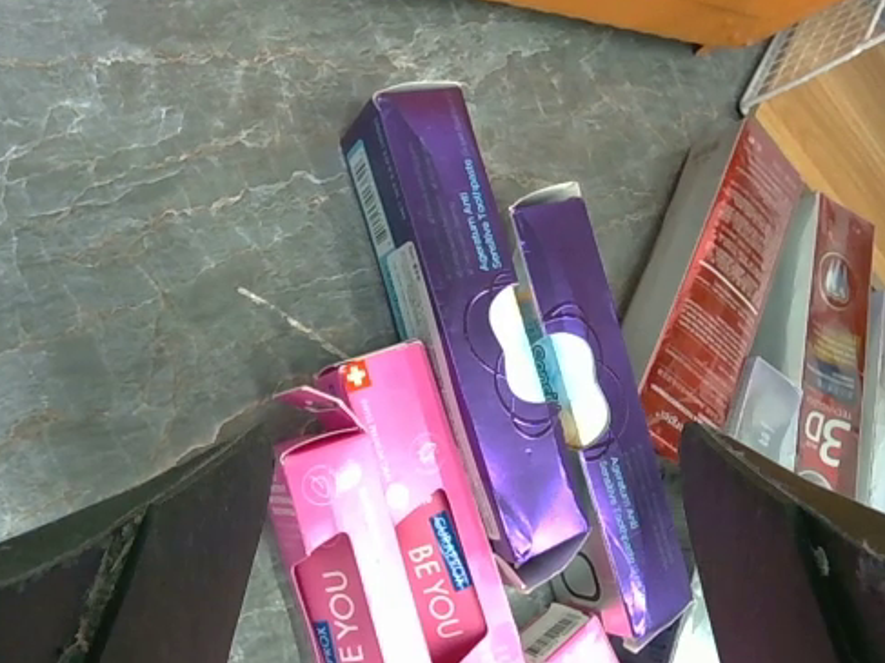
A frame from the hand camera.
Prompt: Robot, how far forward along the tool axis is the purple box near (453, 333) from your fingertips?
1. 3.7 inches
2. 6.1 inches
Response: 1.

